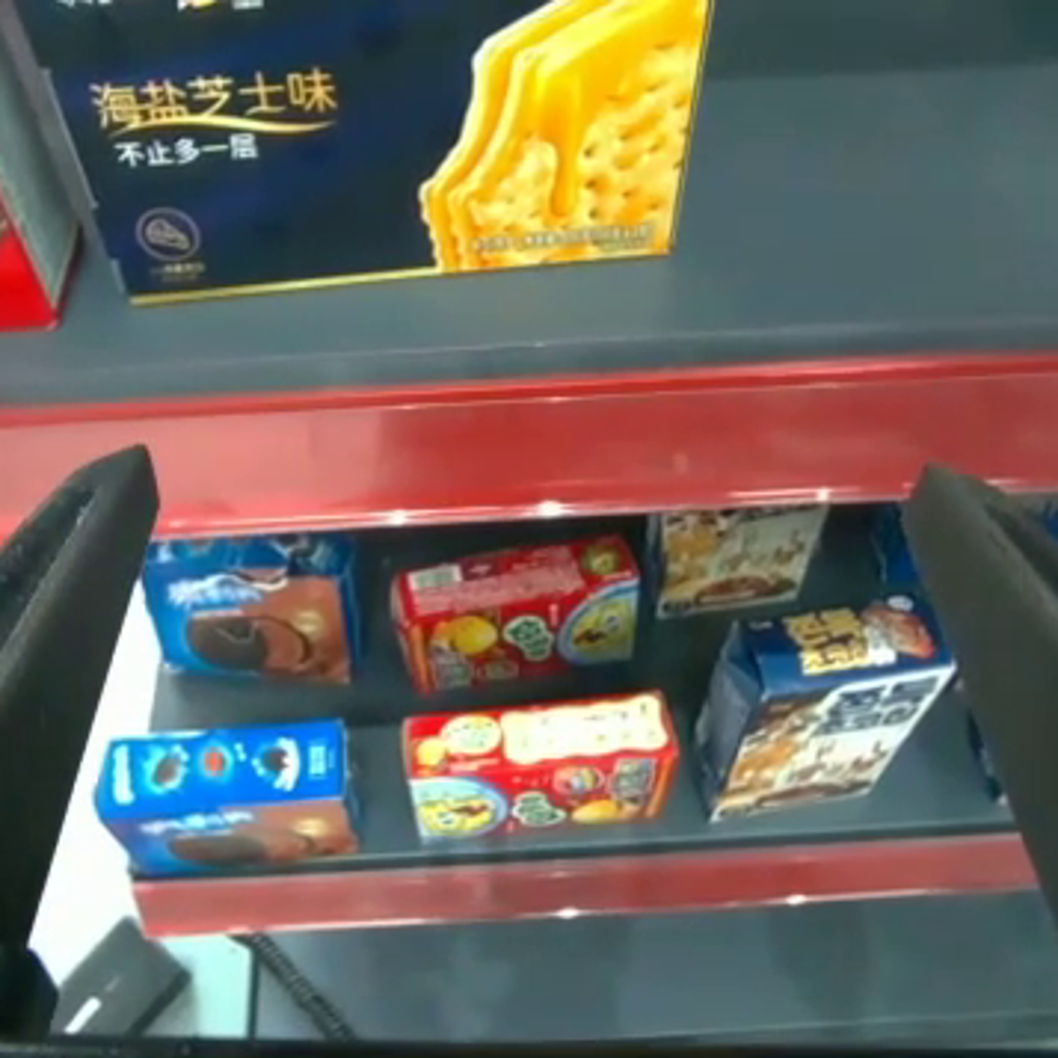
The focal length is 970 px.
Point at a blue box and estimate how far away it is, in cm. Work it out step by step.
Location: (220, 798)
Edge pixels: (99, 809), (350, 790)
Apparent size = sqrt((350 - 99)**2 + (809 - 790)**2) = 252 px
Actual size ~ 14.2 cm
Distance from the camera = focal length * actual size / apparent size = 970 * 14.2 / 252 = 54.7 cm
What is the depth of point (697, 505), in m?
0.290
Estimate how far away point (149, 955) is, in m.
1.027
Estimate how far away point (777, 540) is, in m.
0.615
